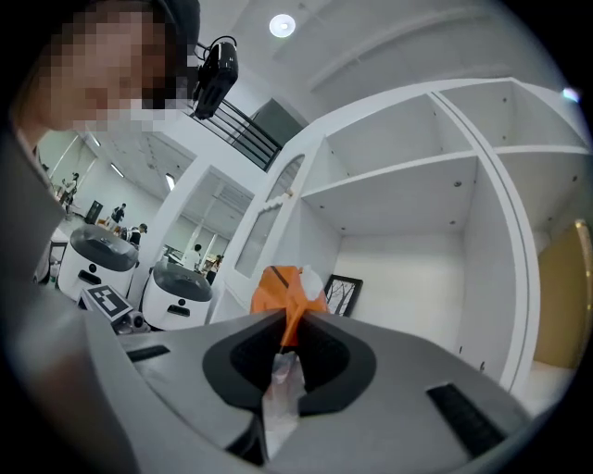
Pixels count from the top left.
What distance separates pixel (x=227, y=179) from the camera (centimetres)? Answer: 179.3
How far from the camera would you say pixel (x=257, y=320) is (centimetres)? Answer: 8.3
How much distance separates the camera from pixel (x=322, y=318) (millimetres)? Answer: 88
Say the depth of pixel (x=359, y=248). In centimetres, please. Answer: 42.2
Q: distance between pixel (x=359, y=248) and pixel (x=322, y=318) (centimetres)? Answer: 38.1
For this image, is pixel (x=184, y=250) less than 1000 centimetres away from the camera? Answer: yes
